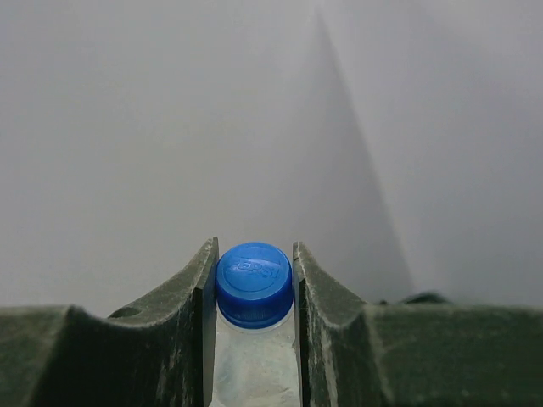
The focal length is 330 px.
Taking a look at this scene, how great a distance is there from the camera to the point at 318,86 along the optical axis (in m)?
0.640

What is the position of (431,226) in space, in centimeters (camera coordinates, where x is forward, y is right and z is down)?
(61.2, 29.1, 3.9)

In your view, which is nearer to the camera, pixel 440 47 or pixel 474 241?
pixel 440 47

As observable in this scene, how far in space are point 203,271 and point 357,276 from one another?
0.642m

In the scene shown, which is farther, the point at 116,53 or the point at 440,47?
the point at 116,53

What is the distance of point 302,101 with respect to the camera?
634 millimetres

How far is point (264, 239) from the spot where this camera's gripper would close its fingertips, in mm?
501

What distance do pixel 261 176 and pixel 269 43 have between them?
244 mm

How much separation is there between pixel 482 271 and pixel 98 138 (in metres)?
0.659

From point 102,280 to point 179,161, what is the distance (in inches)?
9.87

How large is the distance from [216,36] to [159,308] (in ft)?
1.961

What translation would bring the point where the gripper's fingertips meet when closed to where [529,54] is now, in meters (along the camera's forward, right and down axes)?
(0.201, 0.278, -0.181)

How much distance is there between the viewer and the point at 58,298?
57.0 cm

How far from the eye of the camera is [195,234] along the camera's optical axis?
0.615 meters

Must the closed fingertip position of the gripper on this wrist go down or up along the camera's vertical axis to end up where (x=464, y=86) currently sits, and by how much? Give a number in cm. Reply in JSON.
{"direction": "up", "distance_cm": 18.1}

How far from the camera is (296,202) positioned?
0.660m

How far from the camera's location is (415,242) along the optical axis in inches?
26.90

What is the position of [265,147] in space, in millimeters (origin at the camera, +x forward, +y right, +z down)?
(625, -17, -109)

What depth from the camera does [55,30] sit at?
1.678 feet

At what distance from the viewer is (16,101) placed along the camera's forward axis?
513 mm

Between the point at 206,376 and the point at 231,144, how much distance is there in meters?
0.534

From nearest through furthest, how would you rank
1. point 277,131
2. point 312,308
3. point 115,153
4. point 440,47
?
point 312,308
point 440,47
point 115,153
point 277,131

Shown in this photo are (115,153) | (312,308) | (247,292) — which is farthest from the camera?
(115,153)

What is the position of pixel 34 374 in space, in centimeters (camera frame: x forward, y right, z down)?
(3.6, -2.6, 1.8)

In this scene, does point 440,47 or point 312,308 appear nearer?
point 312,308

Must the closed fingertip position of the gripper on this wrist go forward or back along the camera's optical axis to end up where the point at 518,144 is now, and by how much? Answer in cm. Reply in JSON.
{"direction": "forward", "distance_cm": 25.0}

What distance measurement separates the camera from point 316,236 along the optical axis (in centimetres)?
67.9
